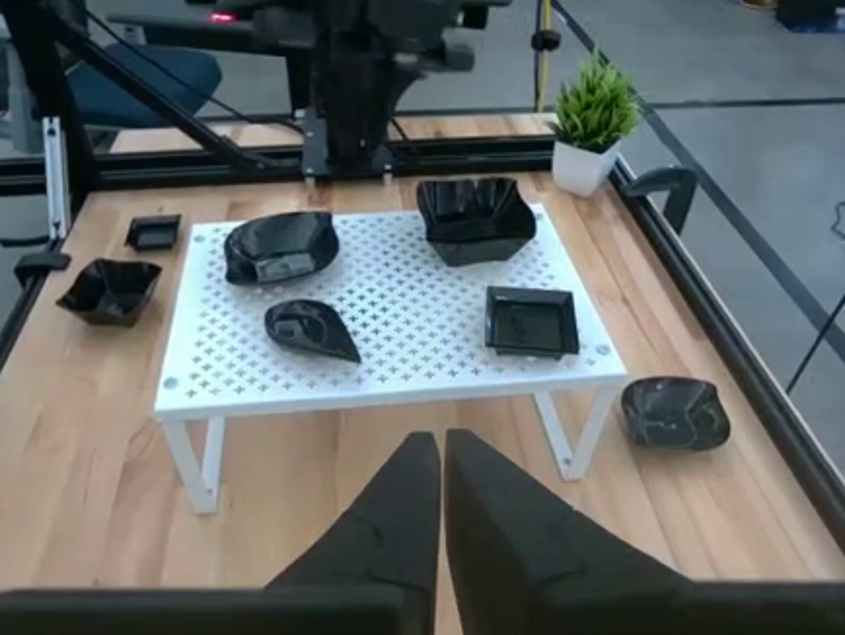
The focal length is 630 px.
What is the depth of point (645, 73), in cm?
329.2
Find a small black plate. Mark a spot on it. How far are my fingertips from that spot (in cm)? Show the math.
Where the fingertips would meet: pixel (445, 454), depth: about 10.9 cm
Small black plate: pixel (532, 326), depth: about 43.8 cm
Forward = object depth - fingertip depth = 43.8 - 10.9 = 32.9 cm
Right of the fingertips: about 9.3 cm
Down from the fingertips: about -3.3 cm
Total distance = sqrt(forward^2 + right^2 + down^2) = sqrt(32.9^2 + 9.3^2 + (-3.3)^2) = 34.3 cm
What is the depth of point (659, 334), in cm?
65.1
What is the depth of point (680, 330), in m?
0.653
